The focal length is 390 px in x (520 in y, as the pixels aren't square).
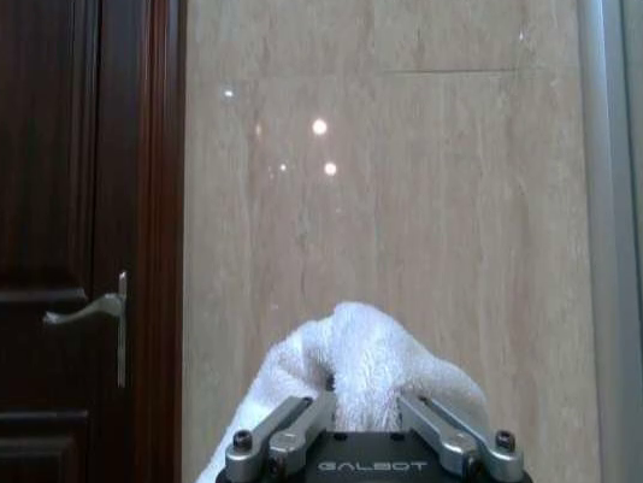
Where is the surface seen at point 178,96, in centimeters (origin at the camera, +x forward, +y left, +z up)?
(50.3, 17.9, 13.6)

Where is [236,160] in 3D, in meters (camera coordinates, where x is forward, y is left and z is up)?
(0.507, 0.108, 0.077)

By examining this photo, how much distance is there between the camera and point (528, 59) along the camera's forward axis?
48.5 centimetres

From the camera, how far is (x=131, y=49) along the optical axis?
642 mm

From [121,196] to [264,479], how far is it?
59.3 cm

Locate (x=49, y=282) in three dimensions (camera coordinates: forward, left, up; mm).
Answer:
(619, 420, -48)

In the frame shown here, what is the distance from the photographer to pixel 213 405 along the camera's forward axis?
0.479 metres

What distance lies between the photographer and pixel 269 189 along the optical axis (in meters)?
0.500

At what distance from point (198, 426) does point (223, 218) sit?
195 mm

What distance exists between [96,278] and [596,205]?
0.695 m

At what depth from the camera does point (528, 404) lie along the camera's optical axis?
17.44 inches

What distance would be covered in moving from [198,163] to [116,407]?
0.311 metres

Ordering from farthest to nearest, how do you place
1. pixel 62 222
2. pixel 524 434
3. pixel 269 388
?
pixel 62 222 → pixel 524 434 → pixel 269 388

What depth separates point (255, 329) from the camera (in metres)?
0.483

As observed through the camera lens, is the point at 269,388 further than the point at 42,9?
No

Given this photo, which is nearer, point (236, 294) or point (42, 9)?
point (236, 294)

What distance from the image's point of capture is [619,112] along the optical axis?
435 millimetres

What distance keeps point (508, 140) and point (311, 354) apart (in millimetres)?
388

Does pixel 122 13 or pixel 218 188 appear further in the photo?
pixel 122 13

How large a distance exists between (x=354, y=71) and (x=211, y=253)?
9.90 inches

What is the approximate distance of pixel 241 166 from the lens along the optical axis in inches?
19.93

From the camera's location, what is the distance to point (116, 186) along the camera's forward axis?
0.623 m

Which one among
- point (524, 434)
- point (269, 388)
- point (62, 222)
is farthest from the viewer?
point (62, 222)
